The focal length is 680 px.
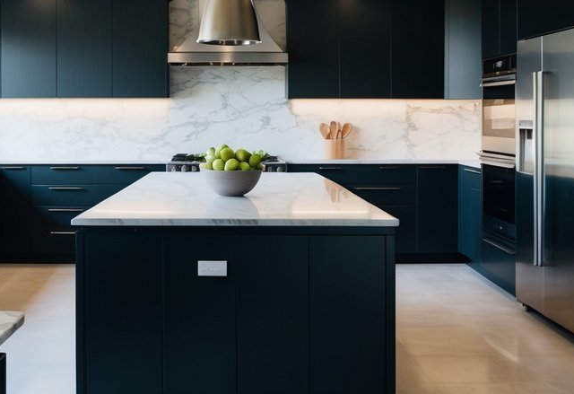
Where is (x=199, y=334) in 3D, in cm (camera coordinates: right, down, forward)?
(-35, 54, 273)

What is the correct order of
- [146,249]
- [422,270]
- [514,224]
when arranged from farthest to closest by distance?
[422,270]
[514,224]
[146,249]

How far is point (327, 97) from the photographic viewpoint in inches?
234

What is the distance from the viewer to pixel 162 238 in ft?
8.85

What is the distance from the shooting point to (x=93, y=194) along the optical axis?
220 inches

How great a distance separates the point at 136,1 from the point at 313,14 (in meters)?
1.54

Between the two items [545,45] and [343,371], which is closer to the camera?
[343,371]

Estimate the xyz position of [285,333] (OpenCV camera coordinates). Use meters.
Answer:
(-0.01, 0.54, 2.76)

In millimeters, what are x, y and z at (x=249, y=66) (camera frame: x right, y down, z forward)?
(-344, -1196, 6130)

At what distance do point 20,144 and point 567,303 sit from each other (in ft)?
15.4

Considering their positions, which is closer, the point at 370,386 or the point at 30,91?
the point at 370,386

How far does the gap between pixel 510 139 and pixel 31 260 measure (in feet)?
13.0

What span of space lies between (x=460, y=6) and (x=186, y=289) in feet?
13.0

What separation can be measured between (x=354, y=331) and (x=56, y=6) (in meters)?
4.28

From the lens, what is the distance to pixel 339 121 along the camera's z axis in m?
6.25

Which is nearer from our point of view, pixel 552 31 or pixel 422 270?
pixel 552 31

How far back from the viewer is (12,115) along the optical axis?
19.9ft

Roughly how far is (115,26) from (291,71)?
1.59 meters

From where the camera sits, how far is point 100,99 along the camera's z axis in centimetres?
604

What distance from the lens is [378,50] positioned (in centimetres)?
588

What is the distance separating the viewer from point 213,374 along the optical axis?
2749 mm

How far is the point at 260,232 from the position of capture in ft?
8.91

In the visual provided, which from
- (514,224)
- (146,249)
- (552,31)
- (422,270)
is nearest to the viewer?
(146,249)
